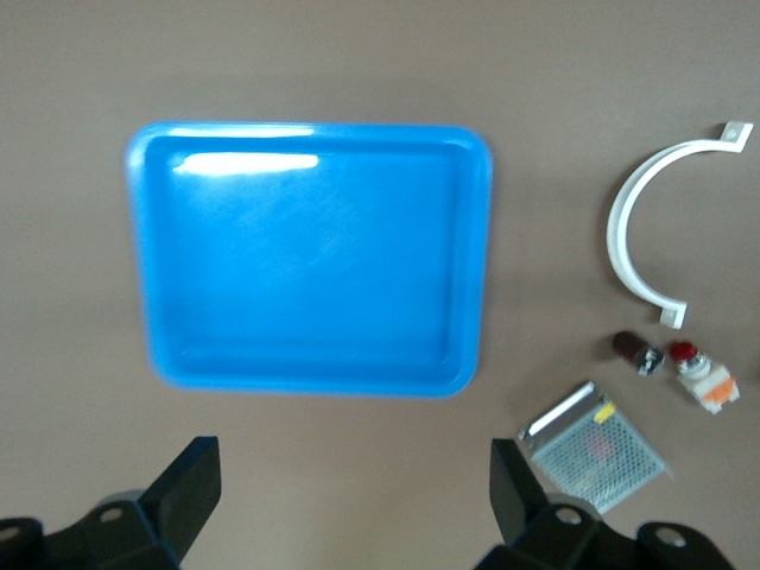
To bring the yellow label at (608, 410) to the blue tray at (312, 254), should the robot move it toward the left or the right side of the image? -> Left
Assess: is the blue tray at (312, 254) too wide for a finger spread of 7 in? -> Yes
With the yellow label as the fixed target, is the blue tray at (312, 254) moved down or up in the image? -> Down
